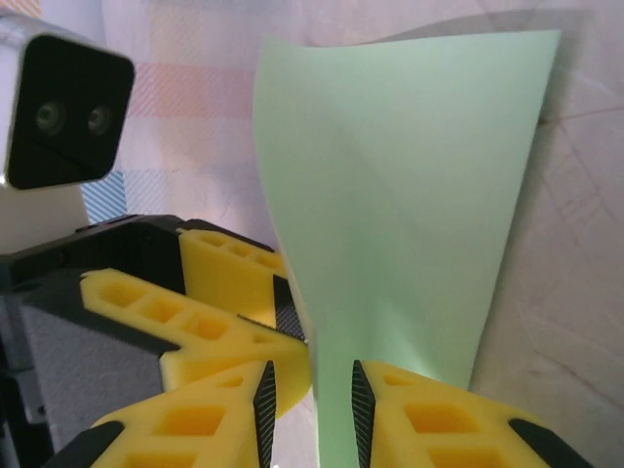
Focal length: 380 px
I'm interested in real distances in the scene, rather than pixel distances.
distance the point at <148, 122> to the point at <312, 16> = 29.3 centimetres
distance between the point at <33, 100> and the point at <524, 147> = 11.8 centimetres
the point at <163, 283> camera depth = 15.0 centimetres
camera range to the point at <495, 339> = 8.3 centimetres
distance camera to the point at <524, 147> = 7.2 centimetres
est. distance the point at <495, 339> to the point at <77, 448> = 8.0 centimetres
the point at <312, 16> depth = 12.1 centimetres
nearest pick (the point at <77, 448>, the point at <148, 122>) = the point at <77, 448>
